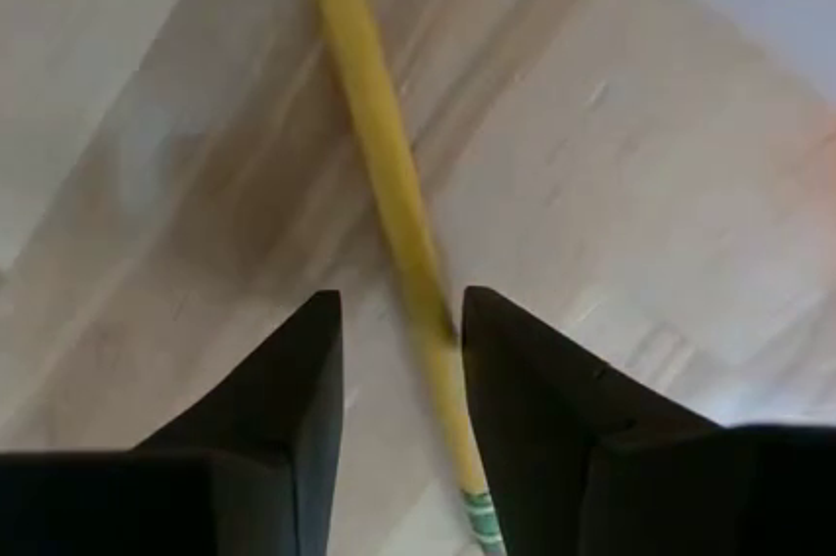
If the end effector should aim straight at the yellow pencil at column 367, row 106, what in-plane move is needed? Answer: 0.6 cm to the left, 3.4 cm up
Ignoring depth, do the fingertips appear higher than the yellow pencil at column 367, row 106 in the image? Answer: no
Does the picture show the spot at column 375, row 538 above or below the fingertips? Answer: below
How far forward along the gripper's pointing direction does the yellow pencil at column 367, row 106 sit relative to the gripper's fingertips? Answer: 0.9 cm
